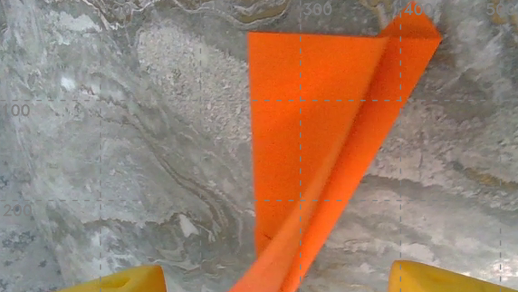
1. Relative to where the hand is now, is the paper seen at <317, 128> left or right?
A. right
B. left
A.
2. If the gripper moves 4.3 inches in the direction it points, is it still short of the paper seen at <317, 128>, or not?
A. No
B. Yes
A.
